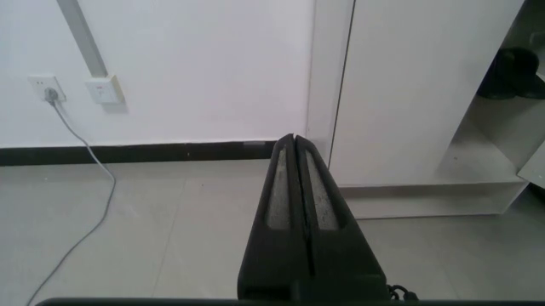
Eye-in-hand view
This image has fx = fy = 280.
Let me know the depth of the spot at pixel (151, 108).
68.6 centimetres.

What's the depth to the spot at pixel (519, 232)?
62.9 centimetres.

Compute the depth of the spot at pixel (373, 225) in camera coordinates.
64.0 centimetres.

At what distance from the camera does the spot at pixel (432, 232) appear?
62.9 centimetres.

